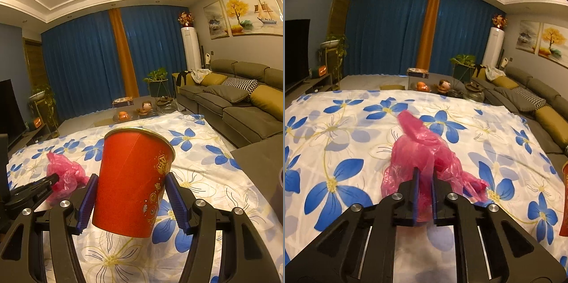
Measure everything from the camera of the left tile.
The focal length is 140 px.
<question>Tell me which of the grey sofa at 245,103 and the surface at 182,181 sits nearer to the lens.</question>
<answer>surface at 182,181</answer>
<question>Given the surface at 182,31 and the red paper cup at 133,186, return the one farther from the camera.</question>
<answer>surface at 182,31</answer>
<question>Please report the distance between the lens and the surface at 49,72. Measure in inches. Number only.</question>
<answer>93.4</answer>
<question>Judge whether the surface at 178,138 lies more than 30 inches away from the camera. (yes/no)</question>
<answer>no</answer>
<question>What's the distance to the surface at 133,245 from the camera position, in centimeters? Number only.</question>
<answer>14.5</answer>
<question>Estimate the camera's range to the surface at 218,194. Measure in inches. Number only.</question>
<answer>7.6</answer>
